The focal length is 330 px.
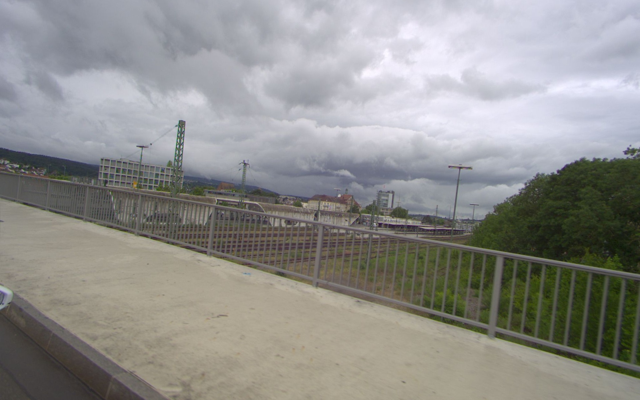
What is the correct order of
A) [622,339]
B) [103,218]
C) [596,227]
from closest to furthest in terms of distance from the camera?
[103,218] < [622,339] < [596,227]

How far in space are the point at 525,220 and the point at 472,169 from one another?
40.0 meters

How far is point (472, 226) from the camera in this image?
6104 centimetres

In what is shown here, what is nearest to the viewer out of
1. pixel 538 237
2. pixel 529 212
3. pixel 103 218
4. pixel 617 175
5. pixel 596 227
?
pixel 103 218

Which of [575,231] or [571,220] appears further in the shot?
[575,231]

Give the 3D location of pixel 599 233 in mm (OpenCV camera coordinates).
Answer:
(27808, 2363, 32925)

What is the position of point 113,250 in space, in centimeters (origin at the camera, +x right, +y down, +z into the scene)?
(-415, 80, 655)

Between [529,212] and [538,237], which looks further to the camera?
[529,212]

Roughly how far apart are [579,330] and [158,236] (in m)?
29.4

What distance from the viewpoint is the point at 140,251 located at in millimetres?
6793

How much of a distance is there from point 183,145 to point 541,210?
48432 millimetres

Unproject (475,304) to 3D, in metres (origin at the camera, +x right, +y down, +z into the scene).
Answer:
(17.62, 10.52, 37.72)

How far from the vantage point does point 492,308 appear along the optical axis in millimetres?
34037

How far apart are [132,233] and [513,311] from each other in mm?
37236

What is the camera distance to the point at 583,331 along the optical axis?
25229mm

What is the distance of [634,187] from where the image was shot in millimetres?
34500

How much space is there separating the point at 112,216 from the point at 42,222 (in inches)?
97.1

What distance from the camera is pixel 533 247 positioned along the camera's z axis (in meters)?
58.1

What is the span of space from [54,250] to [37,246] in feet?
1.54

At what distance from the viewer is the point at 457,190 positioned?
922 inches

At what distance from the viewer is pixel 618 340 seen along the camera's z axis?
22604 mm

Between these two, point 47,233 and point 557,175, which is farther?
point 557,175

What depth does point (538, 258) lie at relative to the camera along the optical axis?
47356 mm
